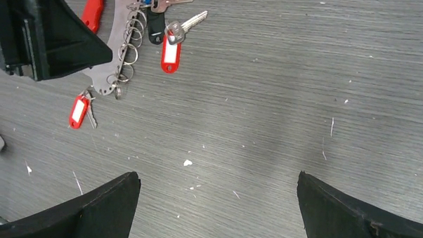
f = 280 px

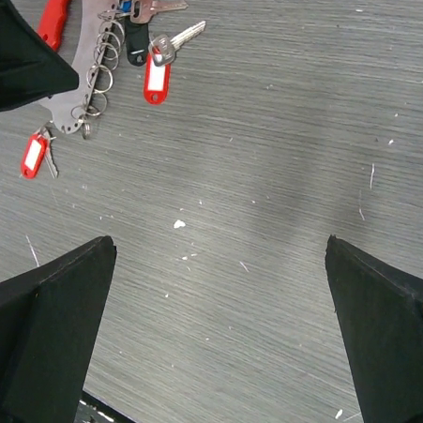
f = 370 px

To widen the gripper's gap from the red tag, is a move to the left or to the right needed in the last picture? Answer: right
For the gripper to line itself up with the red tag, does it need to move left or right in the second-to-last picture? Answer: left
